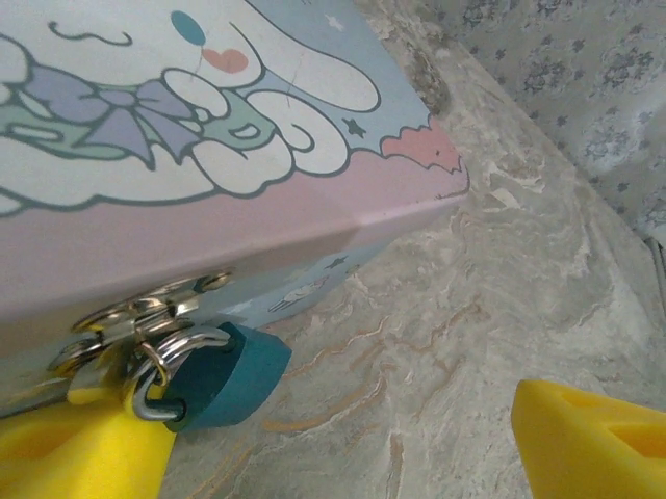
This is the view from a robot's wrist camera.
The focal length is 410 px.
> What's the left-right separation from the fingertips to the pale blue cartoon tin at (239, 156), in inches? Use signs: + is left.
+0.6
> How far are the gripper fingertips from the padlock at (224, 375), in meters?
0.028
